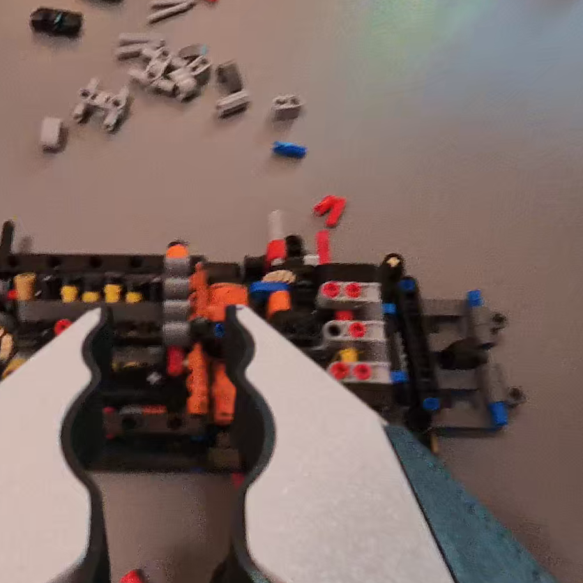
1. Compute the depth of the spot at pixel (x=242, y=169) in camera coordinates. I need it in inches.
11.1 inches
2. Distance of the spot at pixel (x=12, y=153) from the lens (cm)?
25.6 centimetres
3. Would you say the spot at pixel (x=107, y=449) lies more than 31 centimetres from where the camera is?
no
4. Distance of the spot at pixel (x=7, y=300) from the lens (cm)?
20.3 centimetres
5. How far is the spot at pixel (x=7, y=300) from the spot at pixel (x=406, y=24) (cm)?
26.8 centimetres
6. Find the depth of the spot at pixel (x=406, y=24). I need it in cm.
35.5 centimetres
